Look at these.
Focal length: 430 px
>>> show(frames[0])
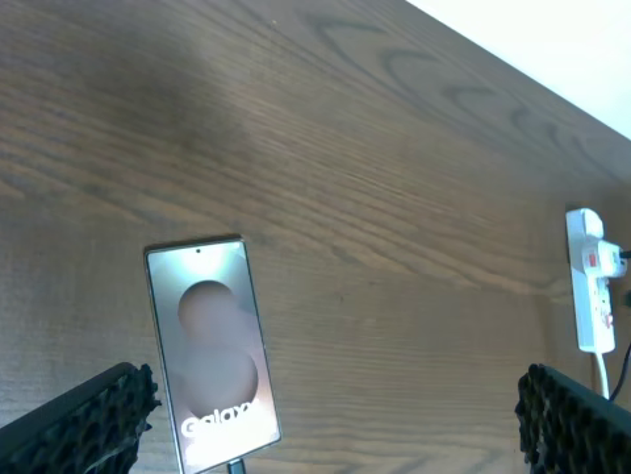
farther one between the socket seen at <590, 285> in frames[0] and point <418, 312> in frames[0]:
socket seen at <590, 285> in frames[0]
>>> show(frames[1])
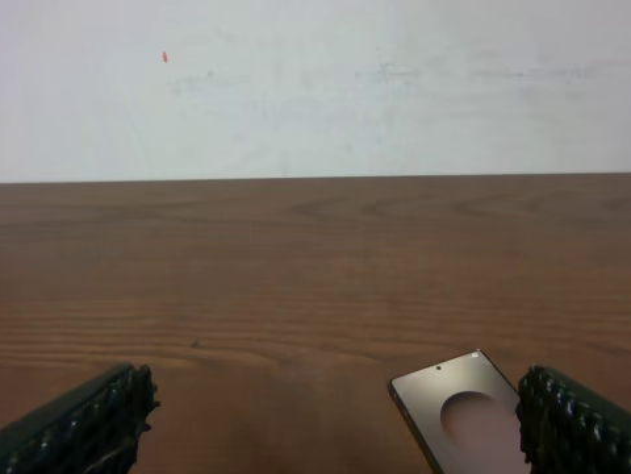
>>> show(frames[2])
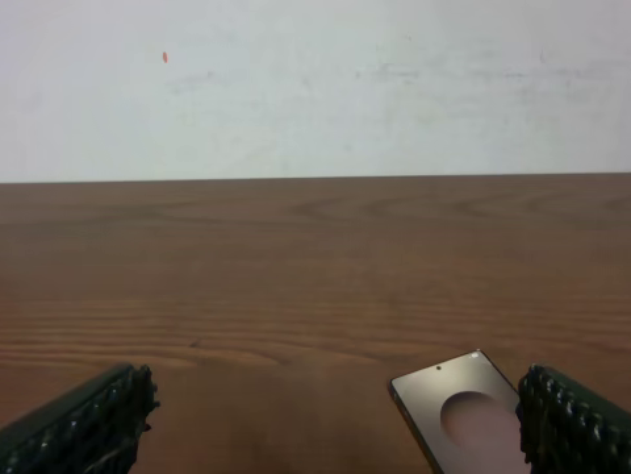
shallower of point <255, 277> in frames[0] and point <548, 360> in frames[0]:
point <255, 277> in frames[0]
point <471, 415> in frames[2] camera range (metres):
0.268
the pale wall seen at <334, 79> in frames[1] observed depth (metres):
0.563
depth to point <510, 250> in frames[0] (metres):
0.543
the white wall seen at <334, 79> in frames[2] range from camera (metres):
0.563
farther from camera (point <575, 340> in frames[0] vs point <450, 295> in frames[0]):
point <575, 340> in frames[0]
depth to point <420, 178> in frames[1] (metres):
0.597
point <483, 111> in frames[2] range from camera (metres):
0.576
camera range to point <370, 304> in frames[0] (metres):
0.414
